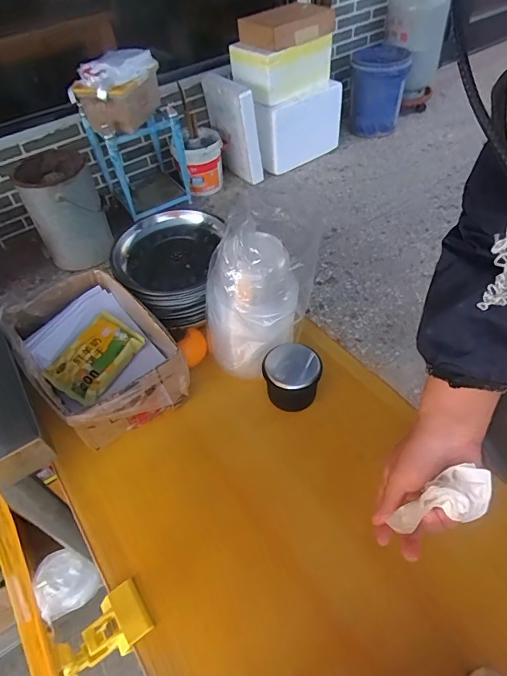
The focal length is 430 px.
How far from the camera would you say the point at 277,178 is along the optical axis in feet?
7.045

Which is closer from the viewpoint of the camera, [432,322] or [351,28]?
[432,322]

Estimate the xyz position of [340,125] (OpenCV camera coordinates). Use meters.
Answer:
(0.456, -1.116, 2.253)

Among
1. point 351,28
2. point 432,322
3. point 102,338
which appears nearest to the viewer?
point 432,322

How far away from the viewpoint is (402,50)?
2.174 meters

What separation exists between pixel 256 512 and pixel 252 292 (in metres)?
0.243

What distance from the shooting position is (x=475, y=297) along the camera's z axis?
1.165 feet

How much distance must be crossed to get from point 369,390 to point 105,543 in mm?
350

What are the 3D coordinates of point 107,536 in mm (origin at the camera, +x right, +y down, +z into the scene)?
(-156, 213, 458)

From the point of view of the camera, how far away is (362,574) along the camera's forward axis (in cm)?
43.3

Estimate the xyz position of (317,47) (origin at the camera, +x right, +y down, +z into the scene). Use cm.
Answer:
(28.7, -131.1, 193.5)

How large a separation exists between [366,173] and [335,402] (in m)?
1.914

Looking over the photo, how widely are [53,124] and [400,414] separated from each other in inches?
76.90

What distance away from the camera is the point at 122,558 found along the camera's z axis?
1.459 ft

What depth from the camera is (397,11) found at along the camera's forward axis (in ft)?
7.370

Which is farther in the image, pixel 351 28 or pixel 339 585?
pixel 351 28

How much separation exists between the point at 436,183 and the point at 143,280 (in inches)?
74.35

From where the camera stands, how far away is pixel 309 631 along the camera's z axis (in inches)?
15.96

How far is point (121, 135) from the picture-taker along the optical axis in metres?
1.745

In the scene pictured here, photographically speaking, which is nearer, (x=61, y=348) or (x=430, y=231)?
(x=61, y=348)

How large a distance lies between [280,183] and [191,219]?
155.1 centimetres

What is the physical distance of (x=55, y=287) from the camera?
601 mm

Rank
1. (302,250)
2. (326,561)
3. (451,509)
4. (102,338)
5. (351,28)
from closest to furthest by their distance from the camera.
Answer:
(451,509), (326,561), (102,338), (302,250), (351,28)
